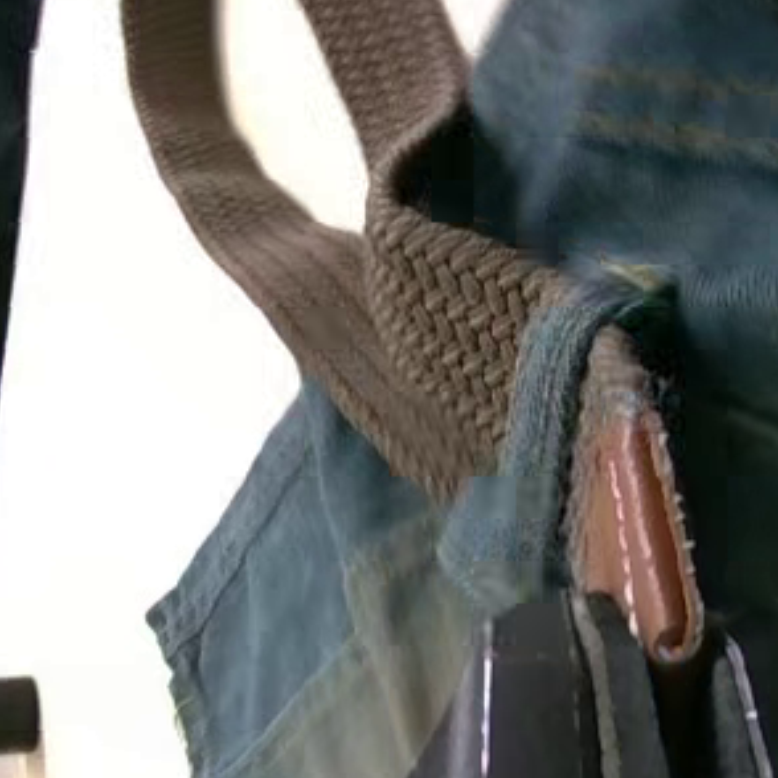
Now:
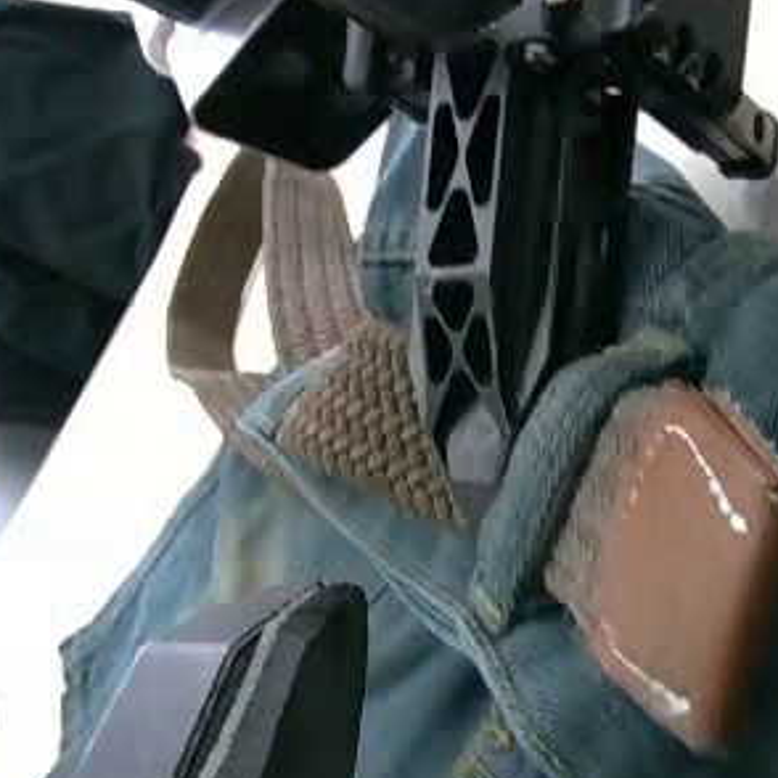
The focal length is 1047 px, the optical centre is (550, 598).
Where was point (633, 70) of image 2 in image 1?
out of view
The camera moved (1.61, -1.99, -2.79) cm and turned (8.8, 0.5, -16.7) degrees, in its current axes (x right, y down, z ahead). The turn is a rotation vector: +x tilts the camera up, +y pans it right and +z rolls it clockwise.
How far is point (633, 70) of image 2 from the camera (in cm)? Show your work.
Match in image 1: out of view, so can't triangulate
Depth by eye ≈ 16.0 cm
